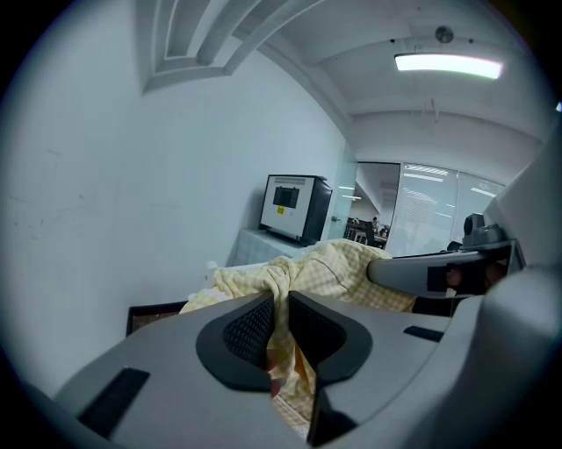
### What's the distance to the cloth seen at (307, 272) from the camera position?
roughly 4.8 in

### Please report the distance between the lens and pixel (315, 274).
roughly 4.7 in

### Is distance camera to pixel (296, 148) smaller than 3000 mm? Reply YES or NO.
YES

